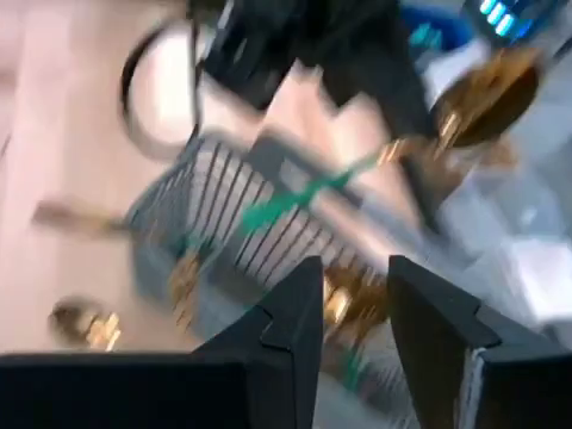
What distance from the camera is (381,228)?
0.258 m

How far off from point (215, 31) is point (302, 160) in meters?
0.098

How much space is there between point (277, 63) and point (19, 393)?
0.217 m

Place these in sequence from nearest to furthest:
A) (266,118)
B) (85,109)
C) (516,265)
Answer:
(85,109) < (266,118) < (516,265)

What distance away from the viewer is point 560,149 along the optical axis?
7.432 feet

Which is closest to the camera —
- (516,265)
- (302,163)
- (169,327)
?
(302,163)

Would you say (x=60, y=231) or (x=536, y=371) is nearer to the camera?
(x=536, y=371)

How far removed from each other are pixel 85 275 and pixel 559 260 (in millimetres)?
1644

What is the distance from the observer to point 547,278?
1359 mm

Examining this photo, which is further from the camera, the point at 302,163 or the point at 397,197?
the point at 397,197

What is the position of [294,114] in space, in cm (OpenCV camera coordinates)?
(1.4, -14.4, 56.0)

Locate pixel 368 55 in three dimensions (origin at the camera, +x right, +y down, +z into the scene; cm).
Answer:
(4.6, -8.8, 20.9)

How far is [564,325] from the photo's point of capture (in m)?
1.607

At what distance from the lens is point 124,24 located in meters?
0.545

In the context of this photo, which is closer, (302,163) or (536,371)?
(536,371)

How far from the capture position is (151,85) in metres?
0.507

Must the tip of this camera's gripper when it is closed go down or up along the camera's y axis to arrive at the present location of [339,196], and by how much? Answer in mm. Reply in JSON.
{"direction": "up", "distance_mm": 31}

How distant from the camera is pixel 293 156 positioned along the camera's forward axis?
276 mm

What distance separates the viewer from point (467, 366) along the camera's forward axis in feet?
0.192

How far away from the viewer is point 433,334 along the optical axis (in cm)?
7.1

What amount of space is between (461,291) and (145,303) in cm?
35.0

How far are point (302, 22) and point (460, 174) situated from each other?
59.99 inches

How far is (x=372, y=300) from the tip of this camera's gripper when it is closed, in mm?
188

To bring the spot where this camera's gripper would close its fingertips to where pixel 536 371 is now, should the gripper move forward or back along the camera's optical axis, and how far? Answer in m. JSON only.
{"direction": "back", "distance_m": 0.065}

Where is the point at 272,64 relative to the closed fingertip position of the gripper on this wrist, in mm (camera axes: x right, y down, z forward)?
(-28, -105, 118)

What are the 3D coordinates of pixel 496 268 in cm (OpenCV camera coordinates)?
(79.9, 20.6, 140.0)

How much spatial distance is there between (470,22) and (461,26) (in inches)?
21.29
